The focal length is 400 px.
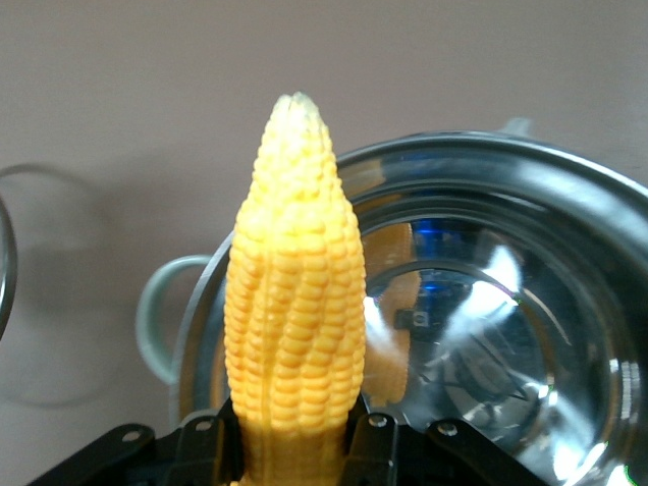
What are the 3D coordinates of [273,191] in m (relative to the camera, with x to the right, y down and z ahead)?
(-0.014, -0.014, 0.108)

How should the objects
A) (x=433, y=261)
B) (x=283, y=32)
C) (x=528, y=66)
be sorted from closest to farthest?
(x=433, y=261)
(x=528, y=66)
(x=283, y=32)

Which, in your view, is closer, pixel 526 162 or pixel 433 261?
pixel 526 162

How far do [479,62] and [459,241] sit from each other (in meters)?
0.158

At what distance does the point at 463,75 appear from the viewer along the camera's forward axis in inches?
10.80

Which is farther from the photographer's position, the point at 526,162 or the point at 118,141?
the point at 118,141

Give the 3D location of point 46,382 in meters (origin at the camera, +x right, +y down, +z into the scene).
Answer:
(-0.246, 0.124, 0.348)

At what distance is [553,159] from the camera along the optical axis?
0.163 m

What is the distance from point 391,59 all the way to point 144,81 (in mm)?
212

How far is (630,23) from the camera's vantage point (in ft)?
0.815

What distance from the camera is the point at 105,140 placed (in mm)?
345

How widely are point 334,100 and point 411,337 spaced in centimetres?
18.6

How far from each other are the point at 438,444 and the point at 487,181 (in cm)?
11.6

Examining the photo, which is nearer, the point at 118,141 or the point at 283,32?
the point at 283,32

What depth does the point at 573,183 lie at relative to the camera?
0.518 ft

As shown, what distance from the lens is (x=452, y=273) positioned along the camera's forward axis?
0.634 ft

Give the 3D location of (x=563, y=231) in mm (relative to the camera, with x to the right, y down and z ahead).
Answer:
(101, -5, 164)

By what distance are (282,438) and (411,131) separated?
0.227 m

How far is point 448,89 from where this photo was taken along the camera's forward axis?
0.277 m

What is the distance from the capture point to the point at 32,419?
1.151ft

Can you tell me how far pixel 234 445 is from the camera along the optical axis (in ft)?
0.404

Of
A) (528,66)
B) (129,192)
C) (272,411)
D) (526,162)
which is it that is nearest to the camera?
(272,411)

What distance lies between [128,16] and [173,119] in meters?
0.110
